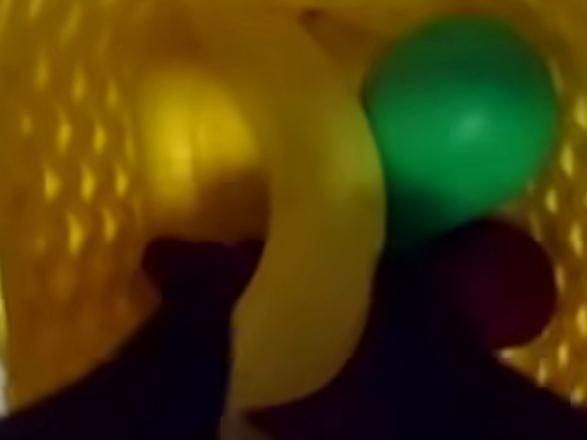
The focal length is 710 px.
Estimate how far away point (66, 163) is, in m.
0.171
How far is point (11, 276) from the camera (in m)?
0.144
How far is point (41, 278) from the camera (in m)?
0.155
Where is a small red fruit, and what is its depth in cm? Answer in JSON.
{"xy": [511, 289], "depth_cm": 20.9}
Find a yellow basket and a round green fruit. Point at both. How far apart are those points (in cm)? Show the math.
Yellow basket: pixel (55, 159), depth ≈ 16.7 cm
Round green fruit: pixel (462, 123), depth ≈ 19.3 cm
Gap in the image plane ≈ 10.5 cm
Depth gap = 19.3 - 16.7 = 2.6 cm
Total distance = √(gap in the image plane² + depth gap²) = √(10.5² + 2.6²) = 10.8 cm
